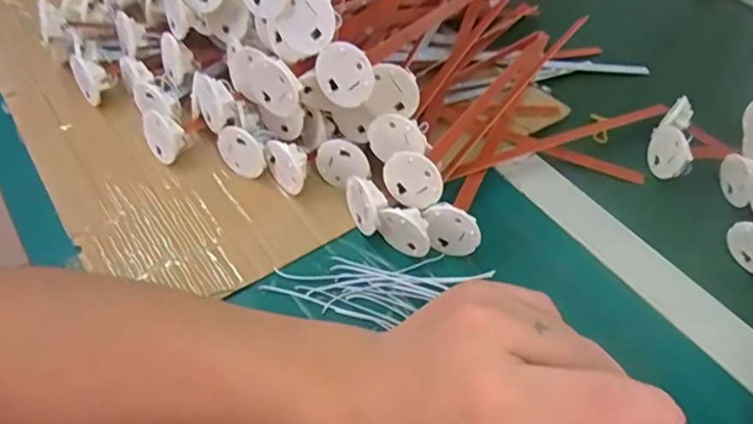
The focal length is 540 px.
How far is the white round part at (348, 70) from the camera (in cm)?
32.3
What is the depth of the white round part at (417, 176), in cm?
34.0
